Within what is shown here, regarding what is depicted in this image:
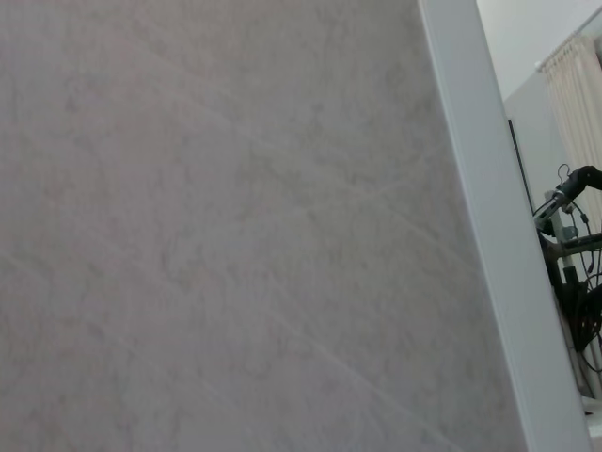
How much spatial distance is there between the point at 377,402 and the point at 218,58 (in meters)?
0.378

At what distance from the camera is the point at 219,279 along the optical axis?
565 mm

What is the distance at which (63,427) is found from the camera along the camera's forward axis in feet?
1.777

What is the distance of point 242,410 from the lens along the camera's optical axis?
55.1 centimetres

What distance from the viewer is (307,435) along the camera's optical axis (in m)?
0.550

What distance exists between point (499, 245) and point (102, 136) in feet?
1.353

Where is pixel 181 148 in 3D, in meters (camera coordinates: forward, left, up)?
(0.575, 0.127, 0.079)

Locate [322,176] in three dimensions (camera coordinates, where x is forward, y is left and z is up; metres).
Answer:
(0.581, -0.016, 0.052)

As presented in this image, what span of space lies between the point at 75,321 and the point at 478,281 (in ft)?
1.305

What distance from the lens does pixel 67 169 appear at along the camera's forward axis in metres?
0.568

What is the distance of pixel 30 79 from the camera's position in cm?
57.4

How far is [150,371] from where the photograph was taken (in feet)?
1.813

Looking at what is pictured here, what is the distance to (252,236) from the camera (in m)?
0.571

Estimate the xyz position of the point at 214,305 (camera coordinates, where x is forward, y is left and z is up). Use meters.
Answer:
(0.562, 0.091, -0.078)

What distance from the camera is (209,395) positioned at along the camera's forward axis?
0.552m

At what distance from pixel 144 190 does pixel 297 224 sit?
6.16 inches

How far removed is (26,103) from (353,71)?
1.080 ft

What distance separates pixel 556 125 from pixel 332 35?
8.755ft
